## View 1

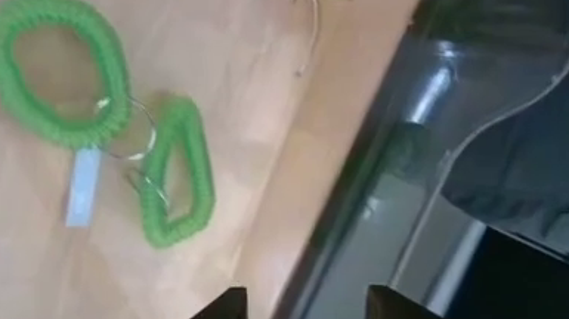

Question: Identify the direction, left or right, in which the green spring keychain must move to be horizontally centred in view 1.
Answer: right

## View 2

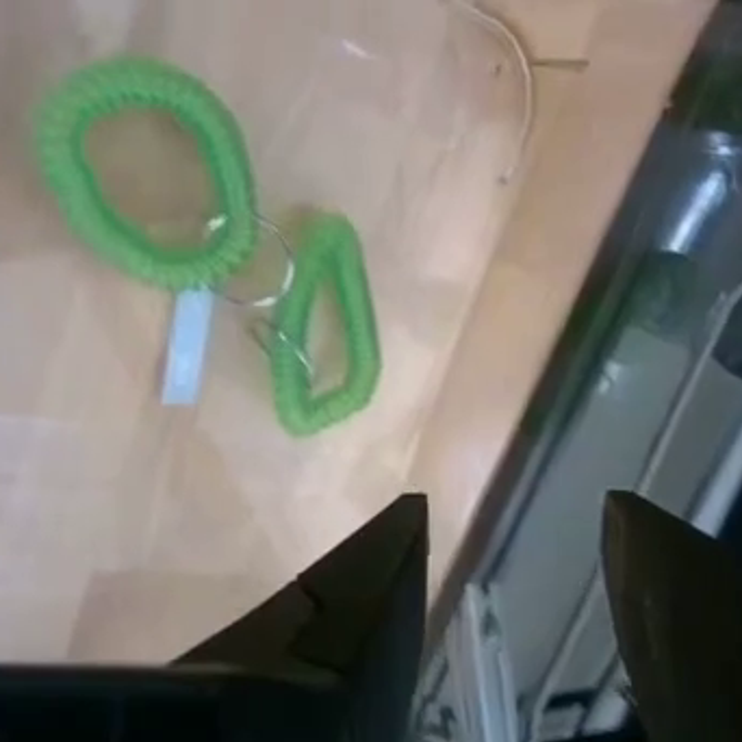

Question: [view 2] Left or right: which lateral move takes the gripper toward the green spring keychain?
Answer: left

